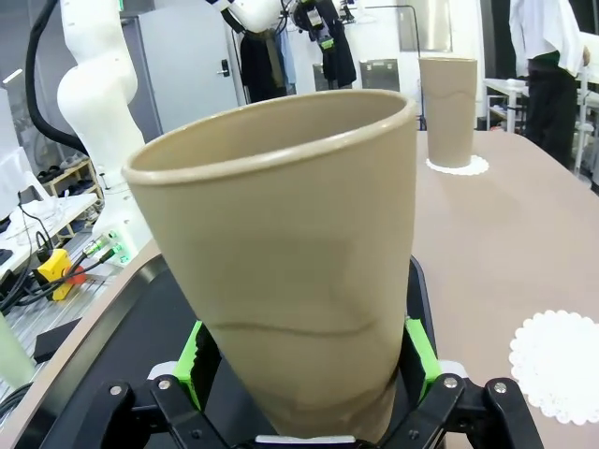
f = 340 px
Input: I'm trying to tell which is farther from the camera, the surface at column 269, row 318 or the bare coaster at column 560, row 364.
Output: the bare coaster at column 560, row 364
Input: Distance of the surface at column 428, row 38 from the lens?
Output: roughly 307.4 cm
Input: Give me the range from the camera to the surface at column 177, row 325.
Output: roughly 24.8 cm
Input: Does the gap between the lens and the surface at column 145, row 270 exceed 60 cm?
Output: no
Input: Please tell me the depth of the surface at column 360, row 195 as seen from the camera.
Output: roughly 6.1 cm
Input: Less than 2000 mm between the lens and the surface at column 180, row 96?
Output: no
